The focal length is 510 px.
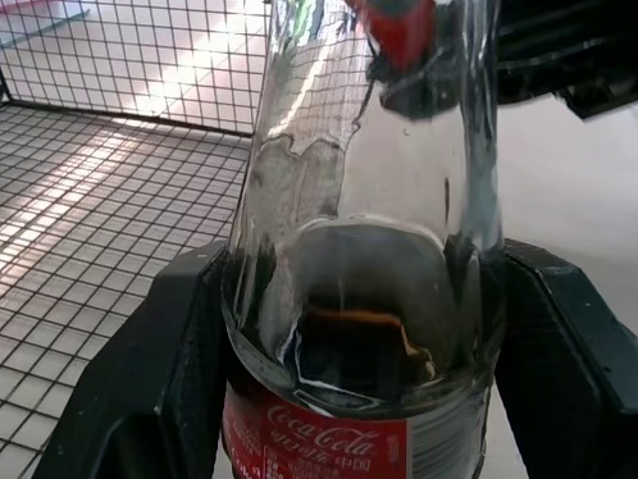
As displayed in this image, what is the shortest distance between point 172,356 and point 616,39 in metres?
0.143

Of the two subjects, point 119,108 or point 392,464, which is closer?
point 392,464

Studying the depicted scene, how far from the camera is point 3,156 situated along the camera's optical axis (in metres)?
0.312

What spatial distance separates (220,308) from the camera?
8.1cm

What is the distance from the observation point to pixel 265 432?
77 mm

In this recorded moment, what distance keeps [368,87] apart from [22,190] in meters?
0.277

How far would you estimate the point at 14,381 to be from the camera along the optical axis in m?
0.186

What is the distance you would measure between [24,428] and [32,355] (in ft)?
0.107

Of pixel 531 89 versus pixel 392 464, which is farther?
pixel 531 89

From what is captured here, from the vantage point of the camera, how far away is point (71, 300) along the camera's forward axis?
0.219 m

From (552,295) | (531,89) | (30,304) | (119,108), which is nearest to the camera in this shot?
(552,295)

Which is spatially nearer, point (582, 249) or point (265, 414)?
point (265, 414)

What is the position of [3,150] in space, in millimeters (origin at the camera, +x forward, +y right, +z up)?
(319, -204, 58)

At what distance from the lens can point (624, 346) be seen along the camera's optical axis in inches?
2.54

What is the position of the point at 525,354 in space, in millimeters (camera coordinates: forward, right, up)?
(77, 31, -17)

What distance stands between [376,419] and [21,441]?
5.98 inches

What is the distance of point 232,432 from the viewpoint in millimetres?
85

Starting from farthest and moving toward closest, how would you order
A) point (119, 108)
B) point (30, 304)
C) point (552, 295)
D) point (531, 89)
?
1. point (119, 108)
2. point (30, 304)
3. point (531, 89)
4. point (552, 295)

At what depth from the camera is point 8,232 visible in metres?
0.253

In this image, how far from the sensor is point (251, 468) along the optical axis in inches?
3.24

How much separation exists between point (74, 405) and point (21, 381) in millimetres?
154

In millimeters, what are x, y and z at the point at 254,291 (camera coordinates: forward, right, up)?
(75, -10, -8)
